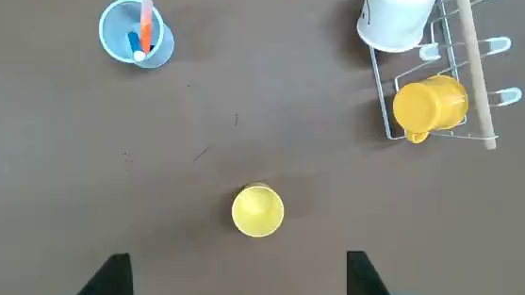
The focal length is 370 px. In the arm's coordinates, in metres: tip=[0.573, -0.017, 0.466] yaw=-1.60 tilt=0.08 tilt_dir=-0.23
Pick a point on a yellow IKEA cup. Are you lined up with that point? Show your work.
Yellow IKEA cup: at (429, 105)
Spot straight below the gripper: (253, 149)
Gap right in the picture ≈ 0.220 m
Gap up in the picture ≈ 0.069 m
Picture right, in the arm's axes = (cos(yaw), sin(yaw)) = (cos(-1.60), sin(-1.60)) = (-0.029, -1.000)
Picture up, in the arm's axes = (-sin(yaw), cos(yaw)) = (1.000, -0.029)
Move = gap right * picture right + gap up * picture up = 0.220 * (-0.029, -1.000) + 0.069 * (1.000, -0.029) = (0.063, -0.222) m
Goal = tip + move = (0.573, -0.017) + (0.063, -0.222) = (0.636, -0.239) m
Length of the move = sqrt(0.063^2 + (-0.222)^2) = 0.231 m
Lined up (within 0.02 m)? 0.231 >= 0.02, so no
